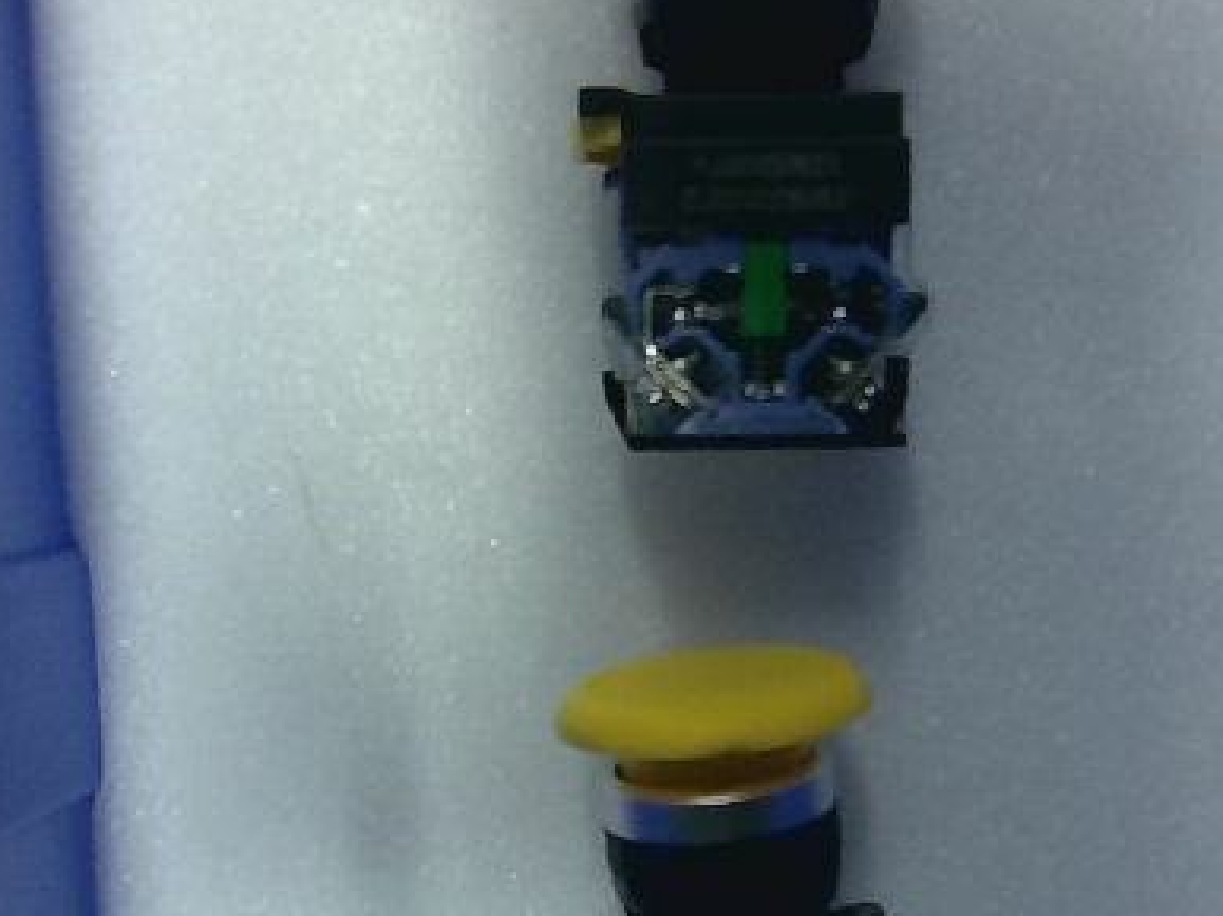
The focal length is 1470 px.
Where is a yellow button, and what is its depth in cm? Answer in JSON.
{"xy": [720, 711], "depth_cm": 18.2}
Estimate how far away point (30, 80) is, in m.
0.19
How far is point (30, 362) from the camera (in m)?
0.19
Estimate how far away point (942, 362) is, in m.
0.20
